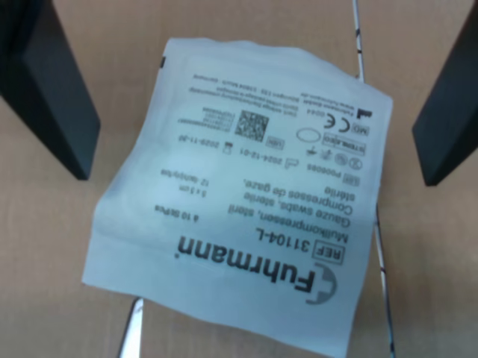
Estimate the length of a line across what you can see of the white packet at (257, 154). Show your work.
Real size ≈ 8.3 cm
Edge pixels: (209, 320), (288, 48)
Size in the image = √((288 − 209)² + (320 − 48)²) = 283 px
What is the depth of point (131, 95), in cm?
17.2
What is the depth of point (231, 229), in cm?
11.7
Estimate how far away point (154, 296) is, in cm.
12.1
